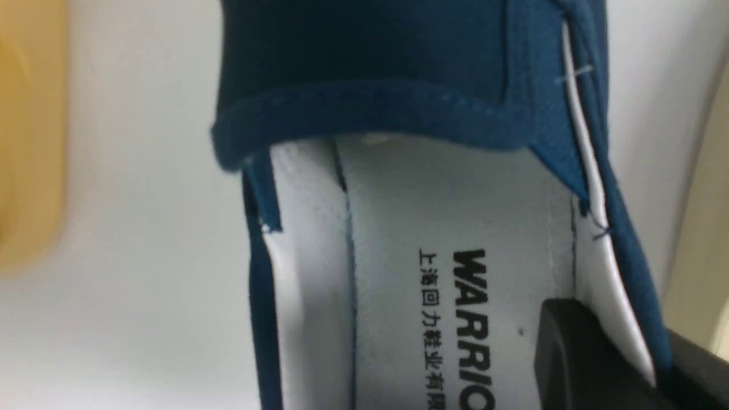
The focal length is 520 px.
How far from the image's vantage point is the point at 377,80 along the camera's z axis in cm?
8.1

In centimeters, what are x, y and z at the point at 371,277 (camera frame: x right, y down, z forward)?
(-0.1, 1.9, 15.5)

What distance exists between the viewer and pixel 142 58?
0.941 feet

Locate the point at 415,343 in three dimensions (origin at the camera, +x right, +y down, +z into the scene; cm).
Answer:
(1.2, 3.9, 15.5)

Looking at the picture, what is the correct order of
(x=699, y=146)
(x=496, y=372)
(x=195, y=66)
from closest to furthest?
1. (x=496, y=372)
2. (x=699, y=146)
3. (x=195, y=66)

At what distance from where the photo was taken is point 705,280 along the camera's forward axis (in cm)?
20.0

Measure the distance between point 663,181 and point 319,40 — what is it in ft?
0.661

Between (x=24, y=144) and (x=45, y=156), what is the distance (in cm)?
1.7

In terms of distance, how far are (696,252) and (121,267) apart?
29.2cm

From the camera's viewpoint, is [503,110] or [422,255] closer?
[503,110]

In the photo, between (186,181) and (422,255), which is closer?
(422,255)

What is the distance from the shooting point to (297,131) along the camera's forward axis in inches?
3.35

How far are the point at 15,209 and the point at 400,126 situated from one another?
29.2cm

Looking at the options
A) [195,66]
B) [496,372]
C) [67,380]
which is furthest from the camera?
[67,380]

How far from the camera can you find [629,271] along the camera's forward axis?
93 millimetres

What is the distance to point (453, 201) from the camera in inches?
5.91

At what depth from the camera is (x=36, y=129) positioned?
28.6cm

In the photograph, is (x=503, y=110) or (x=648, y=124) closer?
(x=503, y=110)

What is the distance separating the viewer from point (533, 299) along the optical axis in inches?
5.60

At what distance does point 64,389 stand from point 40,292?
6.1 centimetres

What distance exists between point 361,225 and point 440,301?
0.032 meters

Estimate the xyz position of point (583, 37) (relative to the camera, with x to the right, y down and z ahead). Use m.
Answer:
(0.037, -0.032, 0.093)

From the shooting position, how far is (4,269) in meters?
0.311
